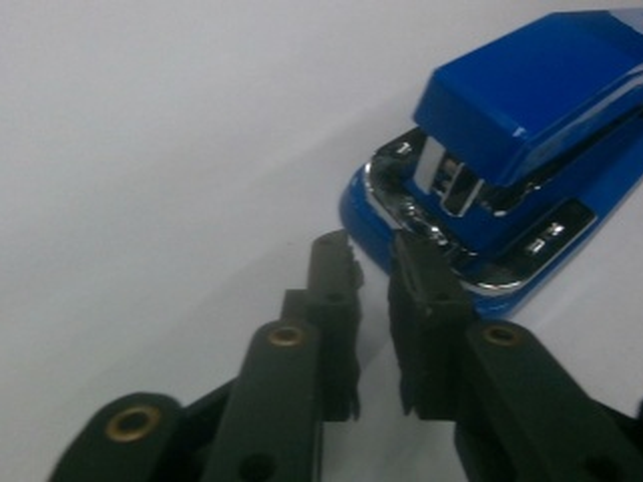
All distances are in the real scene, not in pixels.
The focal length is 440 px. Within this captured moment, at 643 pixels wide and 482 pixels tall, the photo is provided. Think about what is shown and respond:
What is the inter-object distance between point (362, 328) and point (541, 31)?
0.262ft

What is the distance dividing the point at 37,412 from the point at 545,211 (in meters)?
0.133

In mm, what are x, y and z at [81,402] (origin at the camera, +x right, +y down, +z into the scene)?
(-54, 36, 98)

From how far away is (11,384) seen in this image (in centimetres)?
9.9

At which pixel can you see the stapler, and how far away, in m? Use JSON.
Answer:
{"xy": [543, 111], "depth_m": 0.081}

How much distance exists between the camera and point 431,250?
0.087m

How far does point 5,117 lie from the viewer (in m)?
0.141

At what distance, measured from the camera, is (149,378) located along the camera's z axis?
0.101 metres

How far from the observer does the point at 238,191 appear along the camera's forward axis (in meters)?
0.132

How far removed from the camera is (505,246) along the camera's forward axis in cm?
10.9

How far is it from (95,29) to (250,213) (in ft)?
0.353

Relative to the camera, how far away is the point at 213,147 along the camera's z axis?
14.1 cm

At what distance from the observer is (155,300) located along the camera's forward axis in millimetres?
112

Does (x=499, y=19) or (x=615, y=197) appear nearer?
(x=615, y=197)

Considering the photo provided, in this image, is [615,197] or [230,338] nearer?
[230,338]

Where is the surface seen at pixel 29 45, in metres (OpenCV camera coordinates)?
(-0.107, -0.072, 0.160)

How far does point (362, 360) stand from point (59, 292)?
79 millimetres
